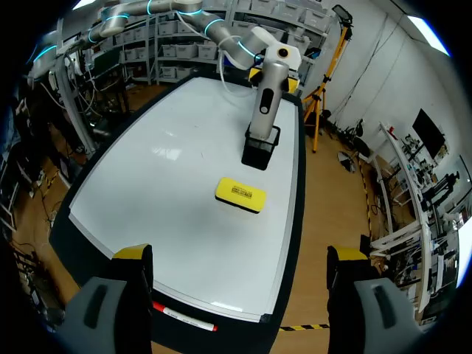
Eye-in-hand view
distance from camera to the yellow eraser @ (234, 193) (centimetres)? around 34 centimetres
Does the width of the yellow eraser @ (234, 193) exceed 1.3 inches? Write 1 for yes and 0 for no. 1
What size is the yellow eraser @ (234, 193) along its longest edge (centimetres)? around 11 centimetres
